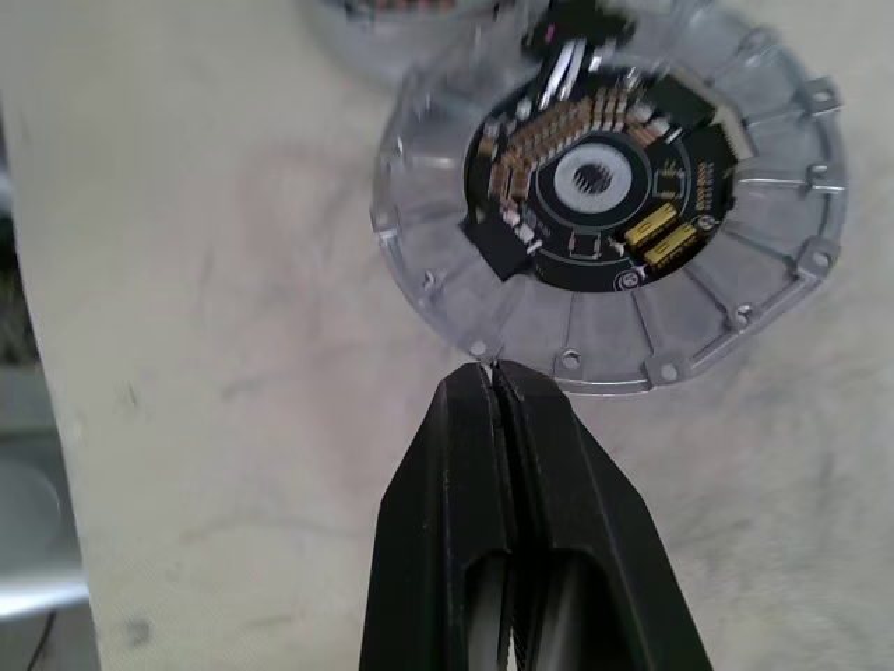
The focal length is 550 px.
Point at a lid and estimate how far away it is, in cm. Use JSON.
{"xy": [613, 189], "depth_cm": 12.7}
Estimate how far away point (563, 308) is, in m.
0.12
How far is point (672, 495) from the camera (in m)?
0.13
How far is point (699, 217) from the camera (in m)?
0.12
